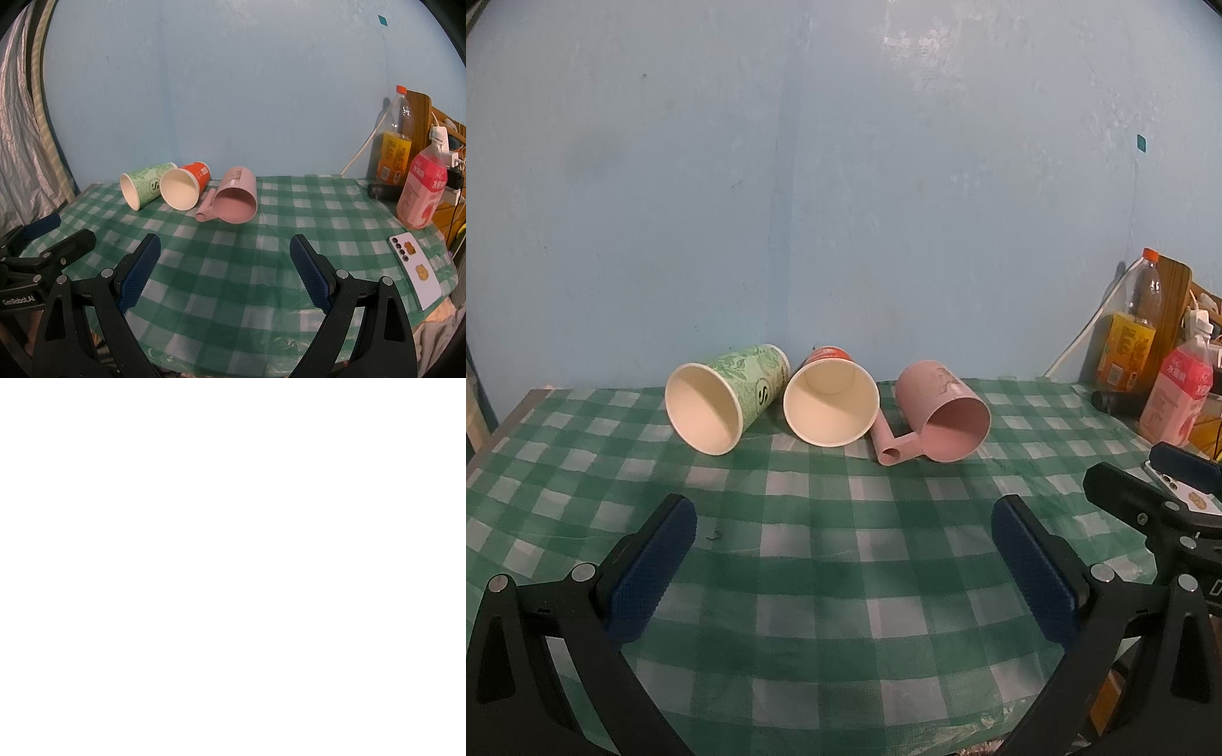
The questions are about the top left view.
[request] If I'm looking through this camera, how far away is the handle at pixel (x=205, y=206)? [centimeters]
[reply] Estimated at 33.3 centimeters.
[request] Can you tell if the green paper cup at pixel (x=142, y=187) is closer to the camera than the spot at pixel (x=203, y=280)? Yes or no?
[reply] No
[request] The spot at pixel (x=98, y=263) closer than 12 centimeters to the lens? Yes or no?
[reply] No
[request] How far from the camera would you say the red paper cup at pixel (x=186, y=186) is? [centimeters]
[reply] Roughly 38.9 centimeters from the viewpoint.
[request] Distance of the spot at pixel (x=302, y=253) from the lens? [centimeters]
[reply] Maybe 9.2 centimeters.
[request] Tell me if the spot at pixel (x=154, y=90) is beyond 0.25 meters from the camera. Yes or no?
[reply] Yes
